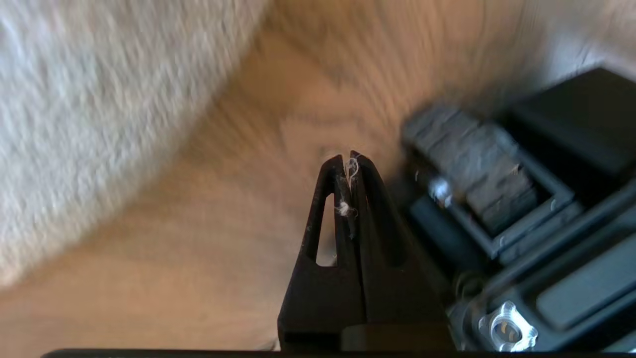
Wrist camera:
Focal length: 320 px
1. camera to the spot at (42, 339) distance pls
[m]
0.304
2. Depth estimate for the spot at (30, 331), please. [m]
0.289
3. Using depth, how far is the spot at (30, 331) from the spot at (24, 315)? [m]
0.029
4. Compute the depth of the spot at (24, 315) in camera coordinates. [m]
0.272
